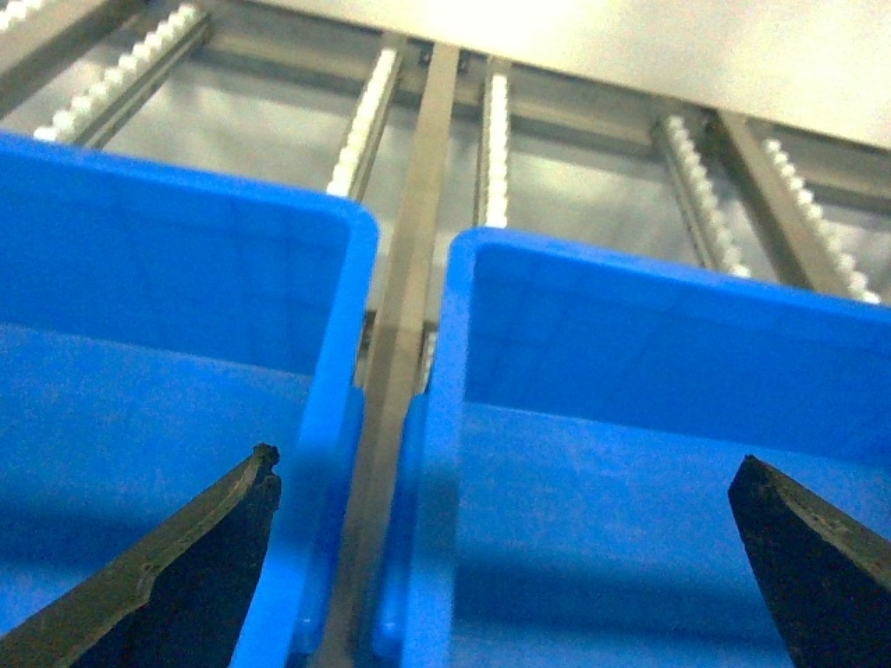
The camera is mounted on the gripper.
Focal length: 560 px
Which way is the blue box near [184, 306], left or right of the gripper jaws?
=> Left
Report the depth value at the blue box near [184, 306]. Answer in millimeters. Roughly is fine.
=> 358 mm
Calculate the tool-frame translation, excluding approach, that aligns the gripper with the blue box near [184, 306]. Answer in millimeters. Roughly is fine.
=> Left by 188 mm / down by 87 mm
